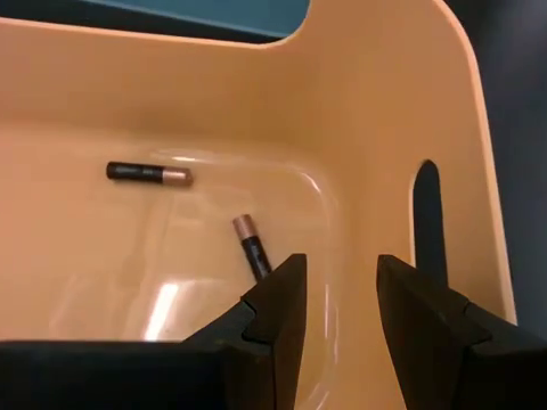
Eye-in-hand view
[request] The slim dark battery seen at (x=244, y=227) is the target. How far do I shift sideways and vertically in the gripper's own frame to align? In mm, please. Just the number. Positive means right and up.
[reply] [-46, -25]
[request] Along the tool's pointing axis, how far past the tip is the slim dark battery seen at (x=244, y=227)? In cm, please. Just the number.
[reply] 9.4
